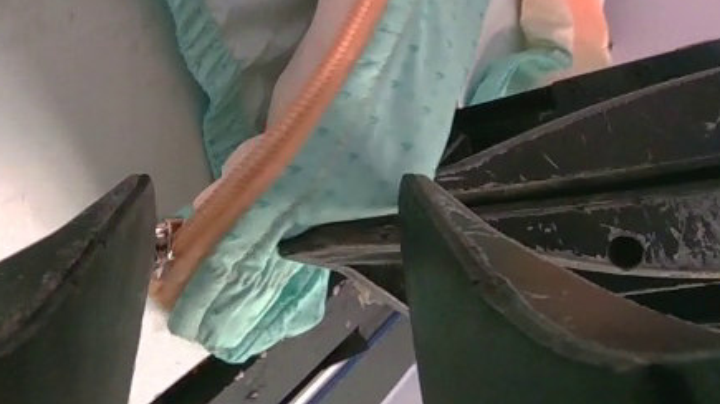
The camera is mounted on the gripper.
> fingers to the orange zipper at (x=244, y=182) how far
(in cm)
The distance separating the orange zipper at (x=244, y=182) from the fingertips is 0.9 cm.
